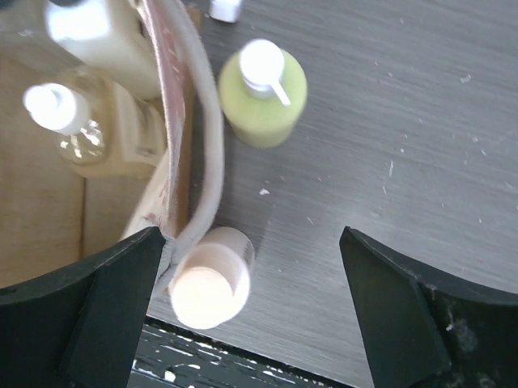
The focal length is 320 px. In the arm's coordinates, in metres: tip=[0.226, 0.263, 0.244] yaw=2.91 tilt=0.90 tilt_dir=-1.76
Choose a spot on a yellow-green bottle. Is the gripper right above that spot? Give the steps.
Yellow-green bottle: at (263, 84)
Spot straight below the gripper: (261, 216)
Error right in the image ≈ 0.005 m
Error up in the image ≈ 0.098 m
Image right, in the arm's axes = (cos(yaw), sin(yaw)) = (cos(2.91), sin(2.91)) = (-0.973, 0.230)
Image up, in the arm's axes = (-sin(yaw), cos(yaw)) = (-0.230, -0.973)
Move = error right * image right + error up * image up = 0.005 * (-0.973, 0.230) + 0.098 * (-0.230, -0.973) = (-0.027, -0.094) m
Target = tip + move = (0.226, 0.263) + (-0.027, -0.094) = (0.199, 0.169) m
Distance to move = sqrt((-0.027)^2 + (-0.094)^2) = 0.098 m
Lined up (within 0.02 m)? 0.098 >= 0.02, so no
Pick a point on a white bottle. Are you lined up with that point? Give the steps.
White bottle: at (99, 31)
Spot straight below the gripper: (261, 216)
Error right in the image ≈ -0.111 m
Error up in the image ≈ 0.137 m
Image right, in the arm's axes = (cos(yaw), sin(yaw)) = (cos(2.91), sin(2.91)) = (-0.973, 0.230)
Image up, in the arm's axes = (-sin(yaw), cos(yaw)) = (-0.230, -0.973)
Move = error right * image right + error up * image up = -0.111 * (-0.973, 0.230) + 0.137 * (-0.230, -0.973) = (0.076, -0.159) m
Target = tip + move = (0.226, 0.263) + (0.076, -0.159) = (0.302, 0.104) m
Distance to move = sqrt(0.076^2 + (-0.159)^2) = 0.176 m
Lined up (within 0.02 m)? 0.176 >= 0.02, so no
